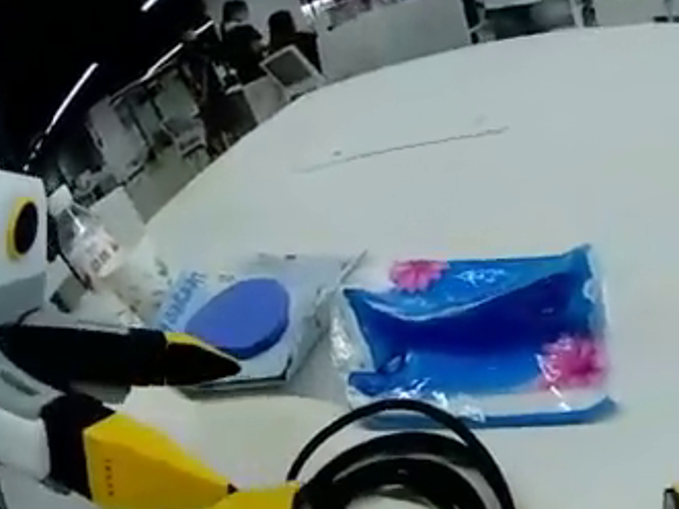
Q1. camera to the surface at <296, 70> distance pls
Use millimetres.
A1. Approx. 2934 mm

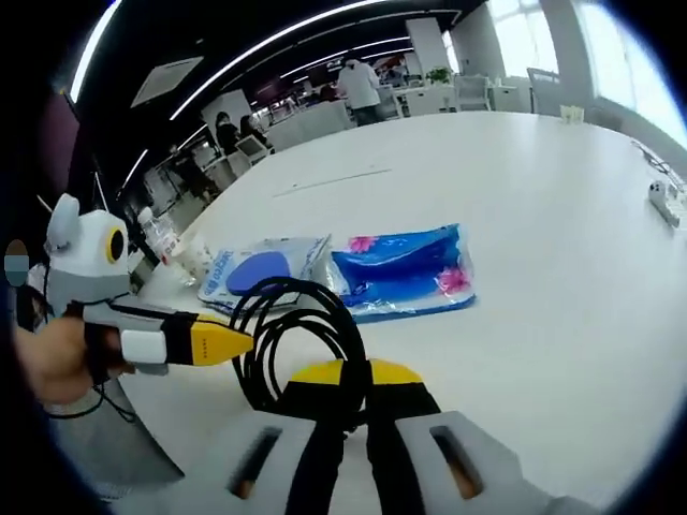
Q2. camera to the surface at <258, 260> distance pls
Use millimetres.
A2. Approx. 314 mm

